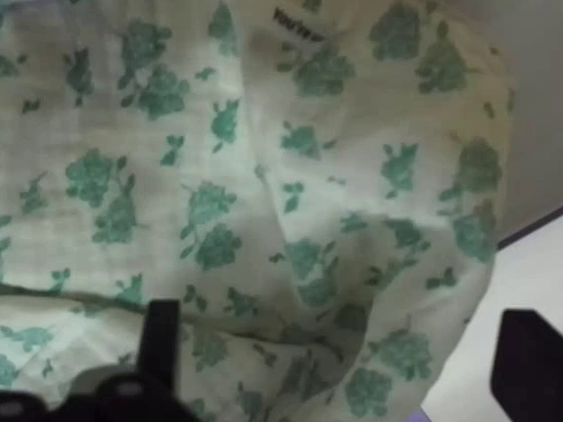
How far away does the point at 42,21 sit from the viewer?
0.186 meters

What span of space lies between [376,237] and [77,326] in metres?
0.083

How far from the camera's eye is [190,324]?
21.0cm

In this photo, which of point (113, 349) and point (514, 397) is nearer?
point (514, 397)

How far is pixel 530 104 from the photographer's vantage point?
0.249m

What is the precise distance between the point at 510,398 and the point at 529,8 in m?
0.128

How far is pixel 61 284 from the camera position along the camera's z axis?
0.189 metres

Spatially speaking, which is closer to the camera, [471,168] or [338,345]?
[471,168]

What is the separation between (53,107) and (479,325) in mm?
187

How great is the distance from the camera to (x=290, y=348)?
0.224 metres

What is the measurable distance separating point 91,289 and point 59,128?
0.145ft

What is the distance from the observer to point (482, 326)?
290 millimetres

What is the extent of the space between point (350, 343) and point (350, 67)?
0.247 feet

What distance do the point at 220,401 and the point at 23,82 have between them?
4.17 inches

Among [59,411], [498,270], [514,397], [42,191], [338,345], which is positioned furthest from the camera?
[498,270]

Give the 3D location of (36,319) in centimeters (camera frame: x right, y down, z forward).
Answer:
(-6.6, 2.9, 18.6)

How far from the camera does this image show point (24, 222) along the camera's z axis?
0.181 metres

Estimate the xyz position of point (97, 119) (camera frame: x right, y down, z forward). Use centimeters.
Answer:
(-5.0, -2.4, 19.1)

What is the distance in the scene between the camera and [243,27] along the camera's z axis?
0.589 ft

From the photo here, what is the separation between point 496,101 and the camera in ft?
0.583

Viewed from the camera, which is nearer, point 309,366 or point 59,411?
point 59,411

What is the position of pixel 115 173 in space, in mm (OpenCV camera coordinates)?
(-45, -10, 192)

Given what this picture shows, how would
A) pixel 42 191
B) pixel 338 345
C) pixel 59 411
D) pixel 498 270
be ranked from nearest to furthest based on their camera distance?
pixel 59 411
pixel 42 191
pixel 338 345
pixel 498 270
